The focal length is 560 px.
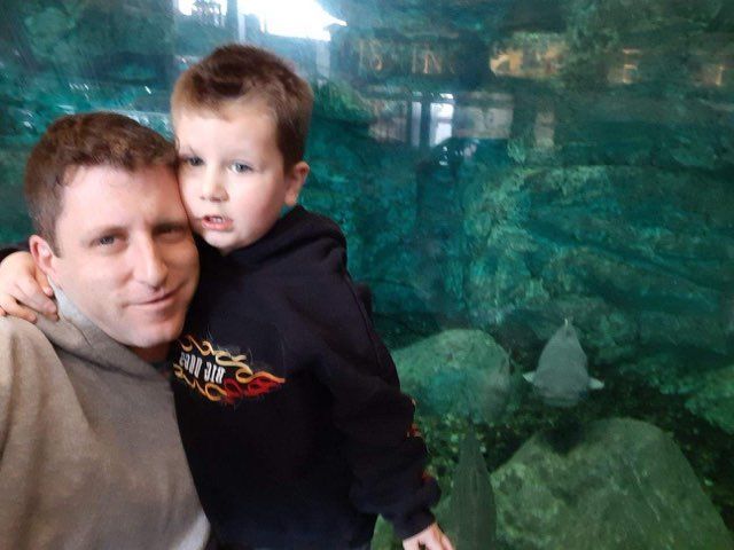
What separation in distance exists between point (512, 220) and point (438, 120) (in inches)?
36.5

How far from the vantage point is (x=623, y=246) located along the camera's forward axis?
4066 millimetres

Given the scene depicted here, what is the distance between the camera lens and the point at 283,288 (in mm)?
1132

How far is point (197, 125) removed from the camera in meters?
1.08

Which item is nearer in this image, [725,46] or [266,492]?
[266,492]

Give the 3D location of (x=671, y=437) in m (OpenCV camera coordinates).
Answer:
(2.07, 1.11, 3.81)

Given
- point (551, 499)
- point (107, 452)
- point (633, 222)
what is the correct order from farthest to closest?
point (633, 222) → point (551, 499) → point (107, 452)

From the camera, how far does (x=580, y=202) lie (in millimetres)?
4039

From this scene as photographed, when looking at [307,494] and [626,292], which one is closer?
[307,494]

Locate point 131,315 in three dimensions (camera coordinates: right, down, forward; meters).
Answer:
(-0.45, 0.08, 1.06)

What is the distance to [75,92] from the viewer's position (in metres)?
3.79

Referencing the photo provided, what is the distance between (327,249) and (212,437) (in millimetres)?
462

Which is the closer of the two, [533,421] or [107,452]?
[107,452]

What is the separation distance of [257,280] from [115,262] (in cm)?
27

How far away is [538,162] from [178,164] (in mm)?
3318

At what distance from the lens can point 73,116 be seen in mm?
1104

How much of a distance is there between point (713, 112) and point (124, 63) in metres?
3.99

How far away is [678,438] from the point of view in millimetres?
3959

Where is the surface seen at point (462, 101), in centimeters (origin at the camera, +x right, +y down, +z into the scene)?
(64, -116, 375)

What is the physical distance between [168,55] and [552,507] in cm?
370

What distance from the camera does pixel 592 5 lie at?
12.2 ft

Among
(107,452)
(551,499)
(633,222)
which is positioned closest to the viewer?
(107,452)

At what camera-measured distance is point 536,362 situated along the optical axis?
404cm
